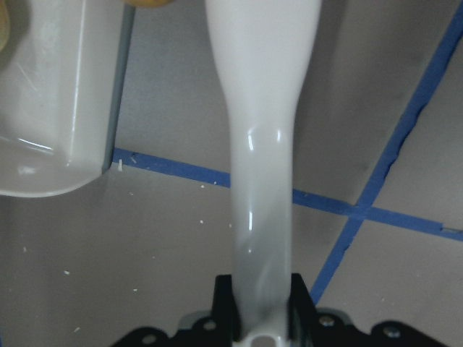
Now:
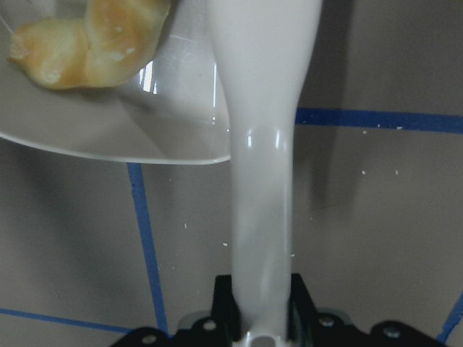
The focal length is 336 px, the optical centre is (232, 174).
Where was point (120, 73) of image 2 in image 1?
out of view
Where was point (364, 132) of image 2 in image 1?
[200, 184]
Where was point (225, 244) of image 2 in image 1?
[67, 272]
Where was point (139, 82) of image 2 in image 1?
out of view
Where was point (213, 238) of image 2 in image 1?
[55, 265]
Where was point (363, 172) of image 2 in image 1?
[199, 219]
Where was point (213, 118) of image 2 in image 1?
[51, 148]
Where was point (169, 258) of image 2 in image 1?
[6, 281]
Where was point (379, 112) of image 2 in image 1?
[212, 169]
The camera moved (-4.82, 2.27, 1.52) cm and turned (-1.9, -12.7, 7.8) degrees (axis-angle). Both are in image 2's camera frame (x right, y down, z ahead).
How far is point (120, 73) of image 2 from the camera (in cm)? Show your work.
In image 1: out of view, so can't triangulate
Depth by eye ≈ 17.1 cm
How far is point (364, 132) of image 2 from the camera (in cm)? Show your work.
In image 1: (200, 184)
Lens distortion: small
With the camera's turn undone = (200, 184) rotated by (1.9, 12.7, -7.8) degrees = (275, 172)
Disparity in x = 275 - 364 = -89 px
Pixels from centre = 275 - 232 = 43 px
Depth = (focal length * move right - pixels from centre * move ahead) / disparity = (336 * (-4.82) - 43 * 1.52) / (-89) = (-1619.52 - 65.36) / (-89) = -1684.88 / (-89) = 18.9 cm
